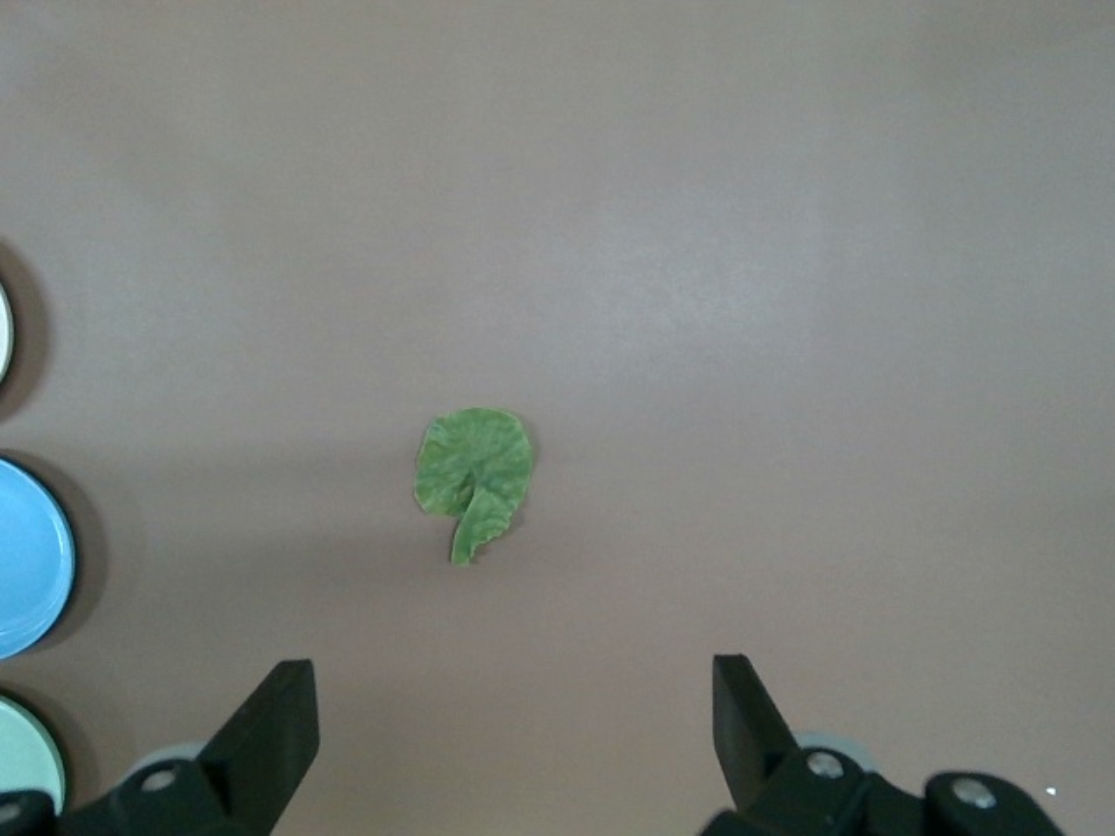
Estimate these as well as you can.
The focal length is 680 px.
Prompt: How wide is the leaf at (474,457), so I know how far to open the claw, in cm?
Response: about 10.0cm

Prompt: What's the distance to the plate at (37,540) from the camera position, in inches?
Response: about 24.5in

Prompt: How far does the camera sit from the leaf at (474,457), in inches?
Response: about 24.4in

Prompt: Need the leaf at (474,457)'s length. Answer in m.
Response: about 0.144m

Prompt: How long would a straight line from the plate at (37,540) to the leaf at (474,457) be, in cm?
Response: about 41.7cm

